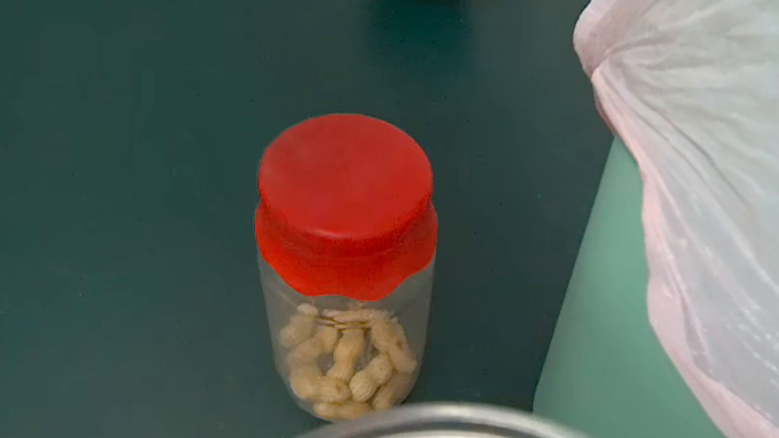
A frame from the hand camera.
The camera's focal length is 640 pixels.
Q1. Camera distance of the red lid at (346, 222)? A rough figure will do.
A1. About 0.23 m.

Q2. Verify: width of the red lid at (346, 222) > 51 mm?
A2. yep

